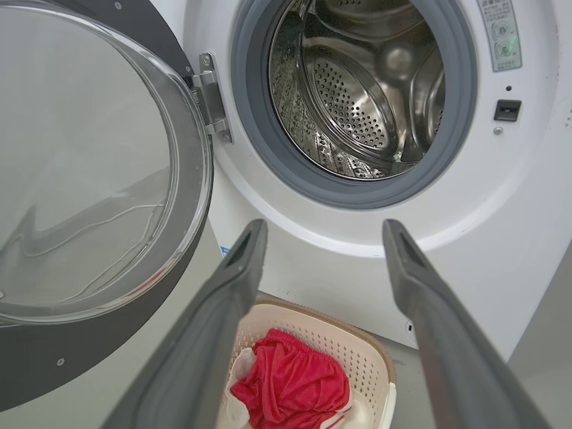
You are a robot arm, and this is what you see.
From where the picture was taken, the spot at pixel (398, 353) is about fifty-eight centimetres away.
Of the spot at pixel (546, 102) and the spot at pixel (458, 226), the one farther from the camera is the spot at pixel (458, 226).
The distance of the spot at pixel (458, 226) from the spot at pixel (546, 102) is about eighteen centimetres.
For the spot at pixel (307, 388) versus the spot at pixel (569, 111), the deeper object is the spot at pixel (307, 388).
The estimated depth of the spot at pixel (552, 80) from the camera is twenty-five centimetres.
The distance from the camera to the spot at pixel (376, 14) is sixty-two centimetres.
